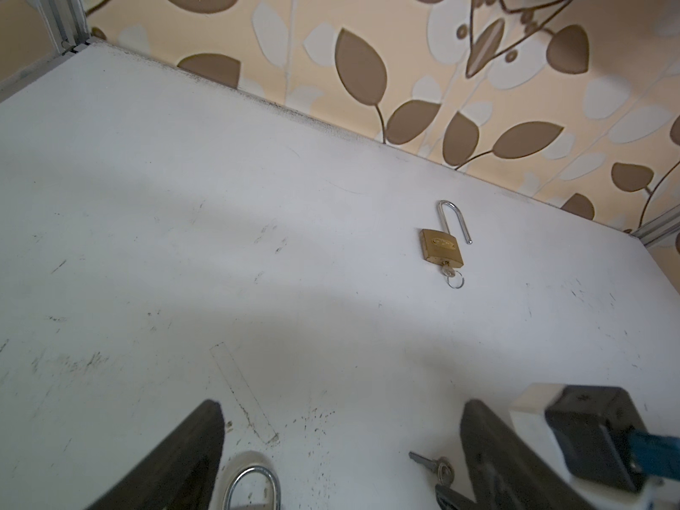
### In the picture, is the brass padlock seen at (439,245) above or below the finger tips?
Above

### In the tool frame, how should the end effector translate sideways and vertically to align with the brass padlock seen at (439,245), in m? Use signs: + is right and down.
0.135, 0.074

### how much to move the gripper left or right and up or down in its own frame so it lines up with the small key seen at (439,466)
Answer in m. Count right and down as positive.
0.085, 0.176

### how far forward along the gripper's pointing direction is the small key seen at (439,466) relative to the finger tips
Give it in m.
0.082

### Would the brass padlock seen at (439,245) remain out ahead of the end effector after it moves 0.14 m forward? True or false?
True

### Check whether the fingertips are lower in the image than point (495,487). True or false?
False

